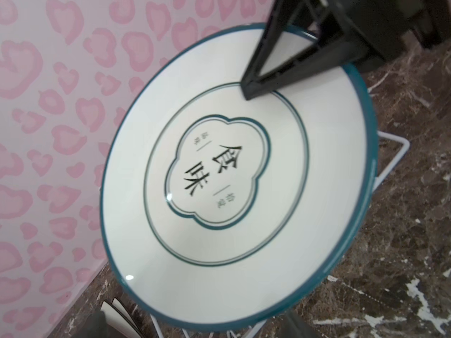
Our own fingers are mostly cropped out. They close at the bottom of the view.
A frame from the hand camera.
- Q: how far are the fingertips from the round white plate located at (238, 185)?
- about 9 centimetres
